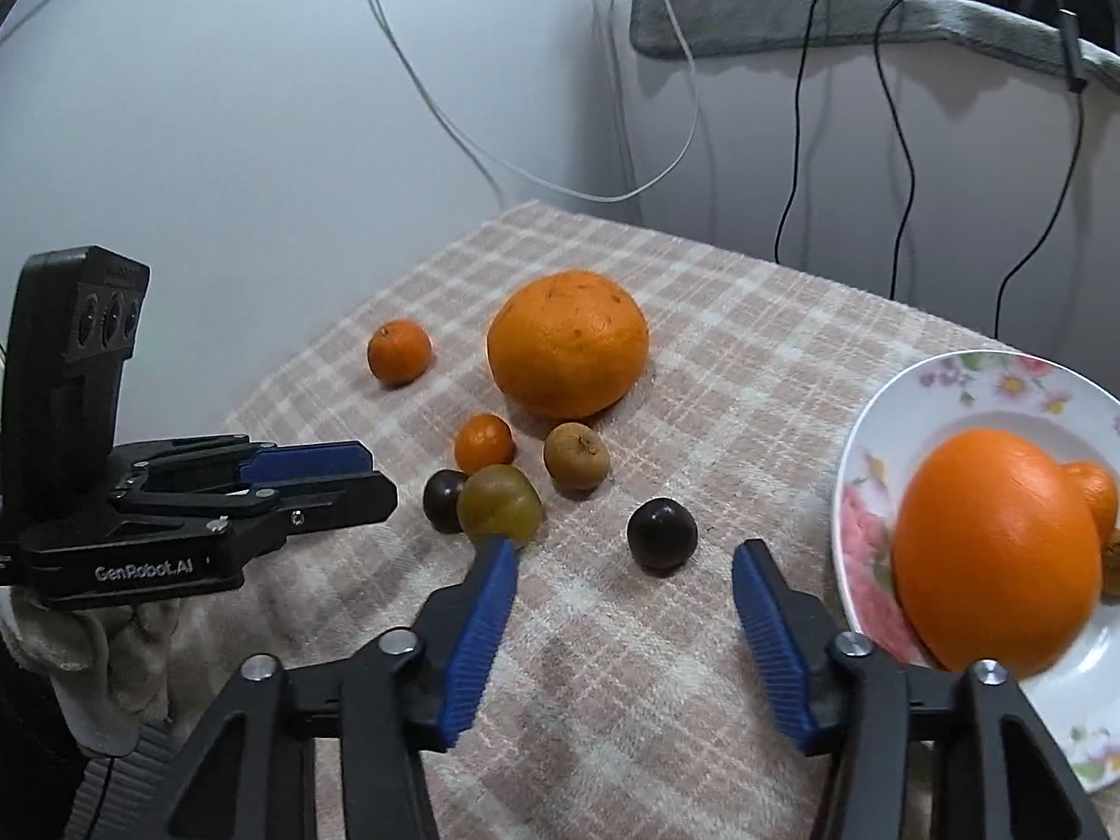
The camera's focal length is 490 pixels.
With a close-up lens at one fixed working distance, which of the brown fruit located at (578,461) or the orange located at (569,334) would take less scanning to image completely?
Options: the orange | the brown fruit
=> the brown fruit
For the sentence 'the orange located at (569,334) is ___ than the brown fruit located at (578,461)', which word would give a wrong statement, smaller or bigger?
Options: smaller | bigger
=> smaller
